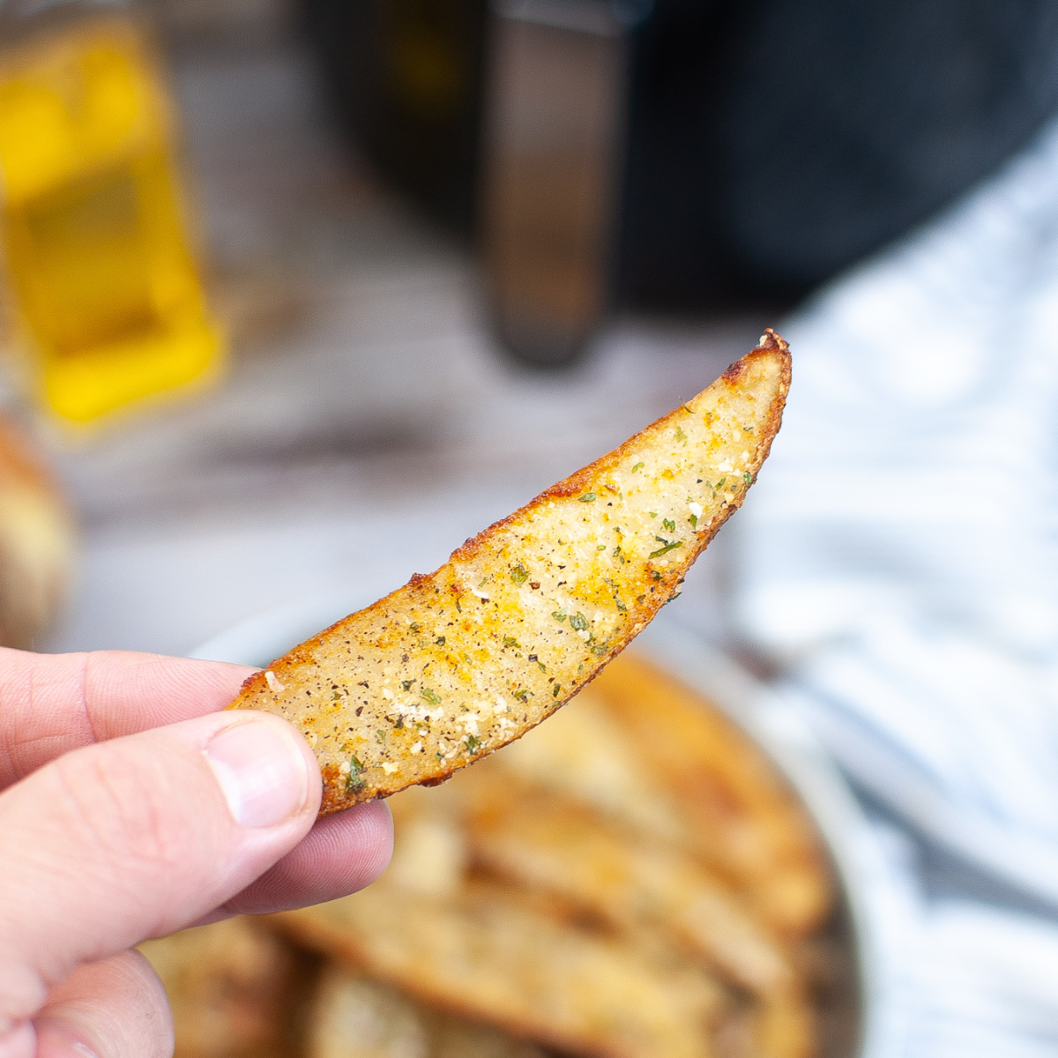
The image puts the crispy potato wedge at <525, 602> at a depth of 21.6 cm.
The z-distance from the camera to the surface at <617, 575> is 21.5 cm.
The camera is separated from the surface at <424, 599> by 21.7 cm.
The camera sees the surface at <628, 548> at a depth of 21.5 cm.
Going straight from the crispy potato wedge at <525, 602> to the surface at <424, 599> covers 1.3 cm.
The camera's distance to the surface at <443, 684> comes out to 21.4 cm.
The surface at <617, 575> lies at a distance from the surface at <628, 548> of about 0.4 cm.
